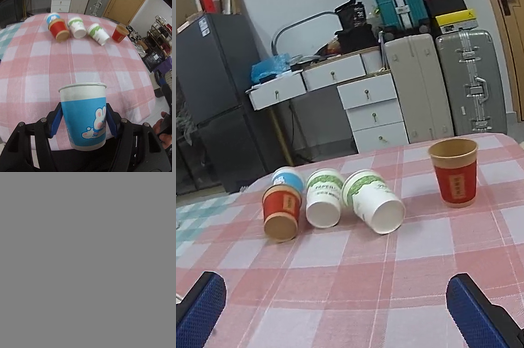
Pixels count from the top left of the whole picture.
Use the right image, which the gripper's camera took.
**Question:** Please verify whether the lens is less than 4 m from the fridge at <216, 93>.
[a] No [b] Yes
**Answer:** b

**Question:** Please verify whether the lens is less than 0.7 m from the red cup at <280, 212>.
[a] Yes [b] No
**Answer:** a

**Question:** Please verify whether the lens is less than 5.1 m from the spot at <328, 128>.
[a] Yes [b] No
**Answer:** a

